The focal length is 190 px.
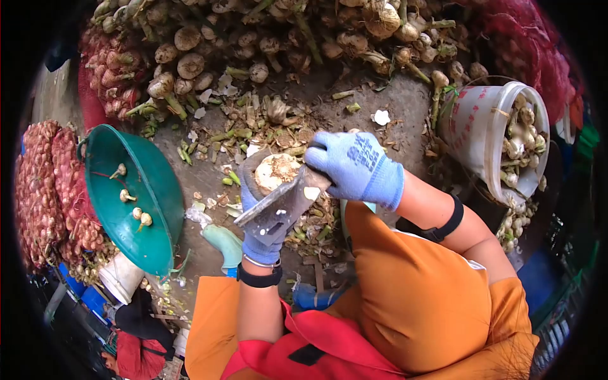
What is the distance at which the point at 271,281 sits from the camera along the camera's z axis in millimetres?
269

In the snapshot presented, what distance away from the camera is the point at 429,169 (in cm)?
46.2

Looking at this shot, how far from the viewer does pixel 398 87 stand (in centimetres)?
38.8

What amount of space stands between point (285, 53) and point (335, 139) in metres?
0.282

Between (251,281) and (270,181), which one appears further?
(251,281)

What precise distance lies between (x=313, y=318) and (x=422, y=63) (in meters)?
0.579

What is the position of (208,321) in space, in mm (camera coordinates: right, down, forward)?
(-257, 329, 362)

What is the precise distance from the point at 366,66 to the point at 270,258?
0.439 metres

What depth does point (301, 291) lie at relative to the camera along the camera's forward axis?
1.553 ft

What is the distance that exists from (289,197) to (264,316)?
201 millimetres

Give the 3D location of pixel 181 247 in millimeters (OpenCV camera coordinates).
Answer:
(-513, 223, 632)

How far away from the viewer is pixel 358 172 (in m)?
0.225

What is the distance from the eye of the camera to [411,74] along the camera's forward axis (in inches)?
14.40

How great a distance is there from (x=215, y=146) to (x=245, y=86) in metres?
0.173

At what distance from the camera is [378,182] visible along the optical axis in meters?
0.235

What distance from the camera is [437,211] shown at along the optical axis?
0.749 ft

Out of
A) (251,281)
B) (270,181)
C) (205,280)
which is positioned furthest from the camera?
(205,280)

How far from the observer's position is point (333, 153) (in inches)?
8.86

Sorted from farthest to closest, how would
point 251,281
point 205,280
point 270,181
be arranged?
point 205,280
point 251,281
point 270,181

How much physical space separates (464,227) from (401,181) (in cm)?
12.8

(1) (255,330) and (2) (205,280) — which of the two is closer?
(1) (255,330)

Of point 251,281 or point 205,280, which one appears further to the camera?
point 205,280

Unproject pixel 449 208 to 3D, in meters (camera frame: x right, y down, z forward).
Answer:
(0.201, 0.023, 0.226)
